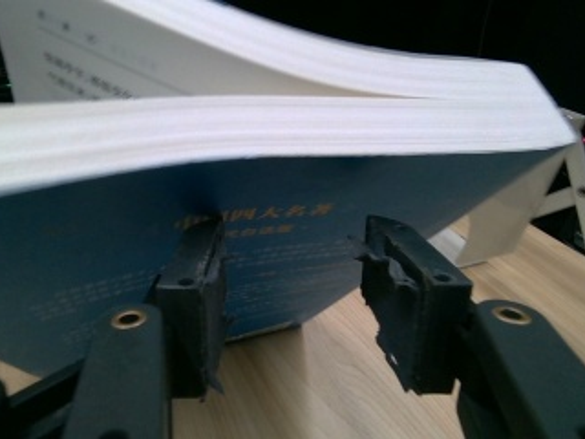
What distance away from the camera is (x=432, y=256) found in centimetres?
8.4

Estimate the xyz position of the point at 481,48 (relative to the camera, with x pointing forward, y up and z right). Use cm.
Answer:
(144.4, 60.1, 66.0)

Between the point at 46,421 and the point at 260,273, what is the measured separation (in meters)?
0.123

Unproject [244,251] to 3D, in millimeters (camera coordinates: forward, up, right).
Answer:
(152, -12, -19)

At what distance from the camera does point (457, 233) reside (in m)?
0.454

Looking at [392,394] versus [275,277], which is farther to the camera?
[392,394]

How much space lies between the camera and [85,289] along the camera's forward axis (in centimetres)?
13.2

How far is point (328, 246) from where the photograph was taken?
0.573 feet

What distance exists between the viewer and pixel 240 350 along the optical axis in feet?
0.945

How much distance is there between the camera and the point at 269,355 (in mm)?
288

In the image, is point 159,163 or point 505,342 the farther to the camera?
point 159,163

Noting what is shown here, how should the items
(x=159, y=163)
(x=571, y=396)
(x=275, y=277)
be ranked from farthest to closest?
(x=275, y=277)
(x=159, y=163)
(x=571, y=396)

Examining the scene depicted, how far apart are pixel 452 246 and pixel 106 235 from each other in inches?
15.39

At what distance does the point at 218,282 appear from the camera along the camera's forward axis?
0.263 feet

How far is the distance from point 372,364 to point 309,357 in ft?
0.148

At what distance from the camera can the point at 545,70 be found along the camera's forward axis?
1.368 metres

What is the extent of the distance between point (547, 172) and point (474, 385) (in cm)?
33.8

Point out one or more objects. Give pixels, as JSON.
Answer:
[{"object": "book", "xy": [240, 138]}]
